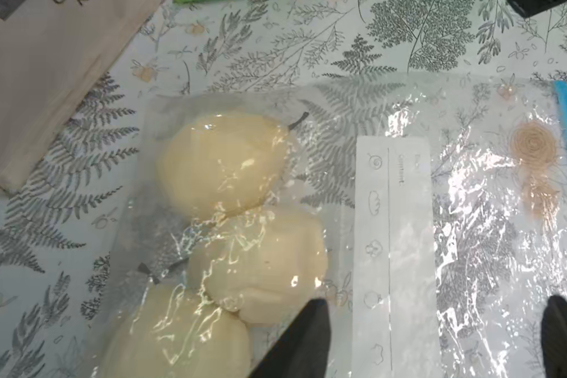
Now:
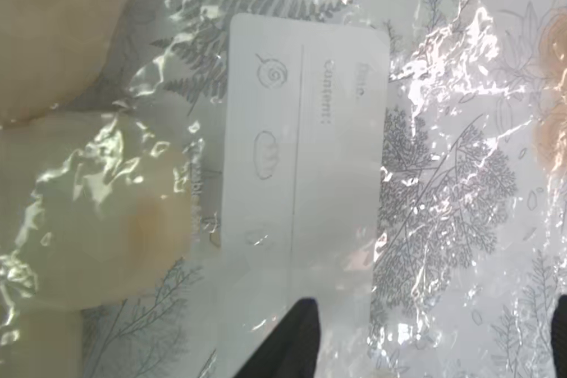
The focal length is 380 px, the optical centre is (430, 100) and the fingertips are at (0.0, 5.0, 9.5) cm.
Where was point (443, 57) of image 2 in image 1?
[458, 160]
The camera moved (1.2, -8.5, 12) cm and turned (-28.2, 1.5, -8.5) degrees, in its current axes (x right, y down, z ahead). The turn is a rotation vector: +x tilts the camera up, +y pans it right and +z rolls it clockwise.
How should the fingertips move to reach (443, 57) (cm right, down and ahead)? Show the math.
In image 1: (458, 160)
Lens distortion: small, but non-square pixels can throw off triangulation
Depth by eye: about 18.1 cm
Right of the camera = (x - centre x) * depth / focal length = (443 - 430) * 18.1 / 380 = 0.6 cm
Down from the camera = (y - centre y) * depth / focal length = (57 - 100) * 18.1 / 380 = -2.0 cm
Offset = (right, down, depth) - fingertips = (0.6, -2.0, 18.1) - (0.0, 5.0, 9.5) = (0.6, -7.0, 8.6) cm
Between the fingers? no
